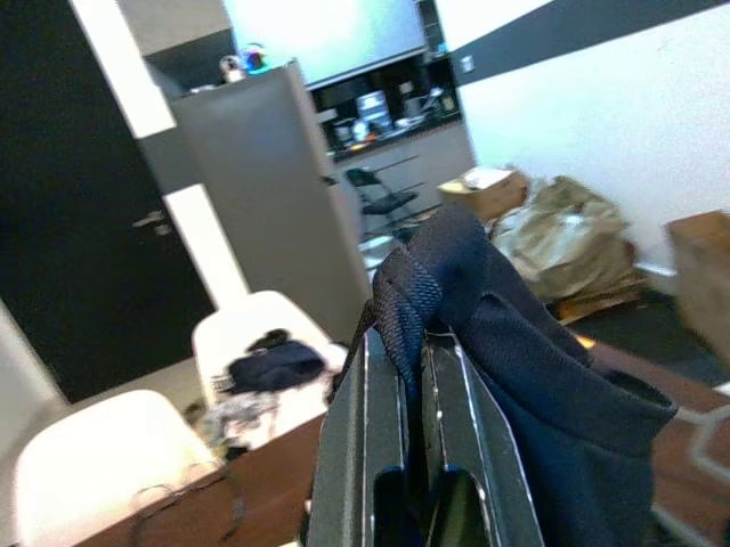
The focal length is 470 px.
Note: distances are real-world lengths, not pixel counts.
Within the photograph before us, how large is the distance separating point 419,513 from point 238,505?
2.032ft

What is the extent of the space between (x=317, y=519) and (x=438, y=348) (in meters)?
0.038

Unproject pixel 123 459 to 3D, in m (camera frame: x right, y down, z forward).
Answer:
(-0.431, 0.333, 0.823)

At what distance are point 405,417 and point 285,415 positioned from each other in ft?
3.151

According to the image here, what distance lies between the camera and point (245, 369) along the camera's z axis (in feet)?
3.504

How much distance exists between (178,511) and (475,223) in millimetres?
687

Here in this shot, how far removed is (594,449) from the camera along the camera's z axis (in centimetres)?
10.8

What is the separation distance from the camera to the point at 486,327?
10.7 centimetres

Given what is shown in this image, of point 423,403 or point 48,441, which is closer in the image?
point 423,403

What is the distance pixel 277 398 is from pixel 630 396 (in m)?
0.970

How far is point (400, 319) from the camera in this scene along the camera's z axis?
9.1cm

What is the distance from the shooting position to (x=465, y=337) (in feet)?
0.349

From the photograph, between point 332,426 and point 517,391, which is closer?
point 332,426

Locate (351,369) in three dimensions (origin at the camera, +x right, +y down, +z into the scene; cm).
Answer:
(-0.3, 1.7, 8.3)

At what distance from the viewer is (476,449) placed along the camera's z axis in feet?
0.227

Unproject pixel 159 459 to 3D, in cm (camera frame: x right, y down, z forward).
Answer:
(-36.7, 33.2, 82.1)

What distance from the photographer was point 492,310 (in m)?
0.110

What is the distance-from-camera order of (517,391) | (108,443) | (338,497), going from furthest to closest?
(108,443)
(517,391)
(338,497)

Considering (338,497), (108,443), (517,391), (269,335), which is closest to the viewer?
(338,497)

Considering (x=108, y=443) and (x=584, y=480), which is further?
(x=108, y=443)

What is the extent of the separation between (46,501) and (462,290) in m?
0.976

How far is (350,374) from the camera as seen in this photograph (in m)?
0.083

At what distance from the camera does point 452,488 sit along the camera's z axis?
68 millimetres
